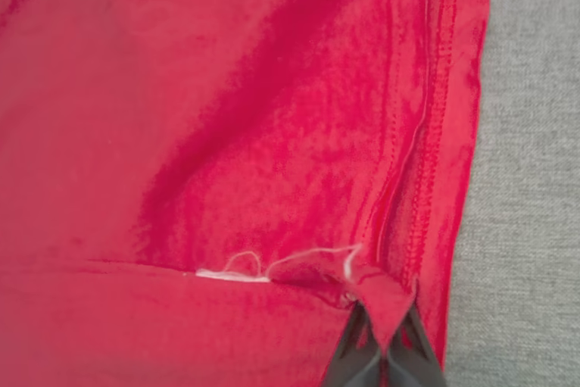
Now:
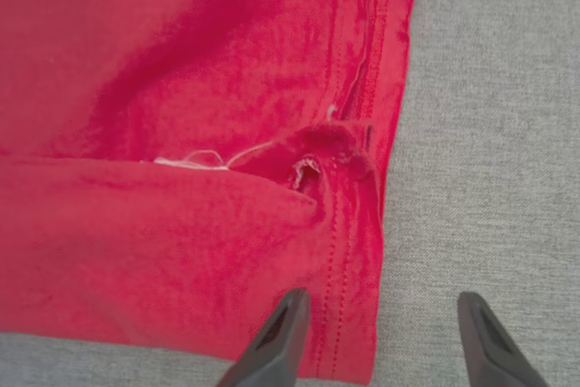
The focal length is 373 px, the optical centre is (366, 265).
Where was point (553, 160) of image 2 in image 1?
out of view
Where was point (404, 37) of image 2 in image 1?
[474, 81]
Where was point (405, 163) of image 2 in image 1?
[475, 246]
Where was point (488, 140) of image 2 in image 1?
out of view
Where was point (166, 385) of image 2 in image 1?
out of view
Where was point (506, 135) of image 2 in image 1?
out of view
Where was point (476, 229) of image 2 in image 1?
[569, 333]
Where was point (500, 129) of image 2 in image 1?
out of view
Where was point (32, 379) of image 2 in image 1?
out of view
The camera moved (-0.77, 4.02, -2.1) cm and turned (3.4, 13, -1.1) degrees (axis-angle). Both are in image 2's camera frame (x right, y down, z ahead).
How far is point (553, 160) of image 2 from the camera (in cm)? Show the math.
In image 1: out of view, so can't triangulate
Estimated depth ≈ 13.9 cm
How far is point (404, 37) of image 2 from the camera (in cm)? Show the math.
In image 1: (474, 81)
Lens distortion: small
Corrected for the turn = (474, 81) rotated by (-3.4, -13, 1.1) degrees = (388, 115)
Parallax in y = 115 − 37 = 78 px
Pixels from centre = 115 − 265 = -150 px
Depth = (focal length × move down − pixels from centre × move ahead) / parallax = (373 × 4.02 − (-150) × (-2.1)) / 78 = (1499.46 − 315) / 78 = 1184.46 / 78 = 15.2 cm
